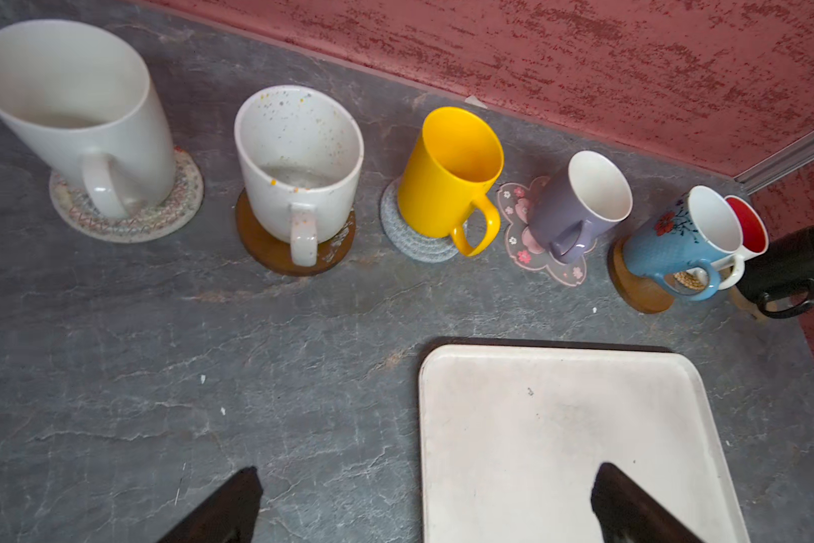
(1) Work out whether, in its camera frame, the gripper shifts up or down to point straight at the beige woven round near <181, 202>.
Solution: up
(2) How far is the beige woven round near <181, 202> in front of your fingers, counting only the gripper's forward direction?
Solution: 9.5 inches
(3) If I wanted my jaws lined up with the beige woven round near <181, 202>, how far would I slide sideways?
Solution: left by 8.6 inches
(4) Looking at the gripper, is the grey woven round near <412, 245> off to its left or its right?
Solution: left
(5) The brown disc closer than 5 inches to the fingertips?
Solution: no
